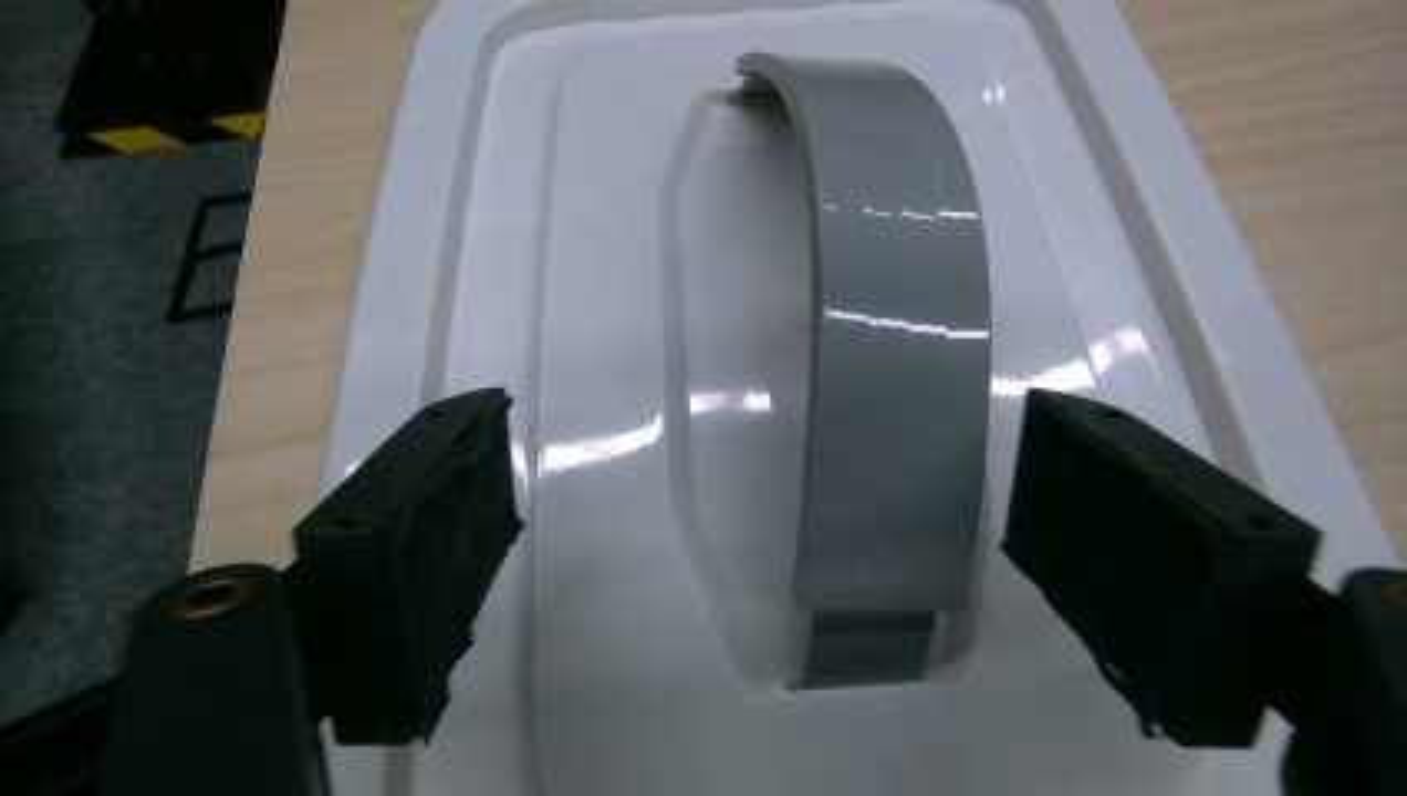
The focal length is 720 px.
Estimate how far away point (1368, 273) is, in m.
0.145
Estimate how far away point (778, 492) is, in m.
0.126
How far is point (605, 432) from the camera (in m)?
0.130
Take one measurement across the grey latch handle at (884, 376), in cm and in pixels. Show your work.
Physical span ≈ 9.5 cm
Opposite edges: (852, 64), (915, 677)
Apparent span = √((915 − 852)² + (677 − 64)²) = 616 px
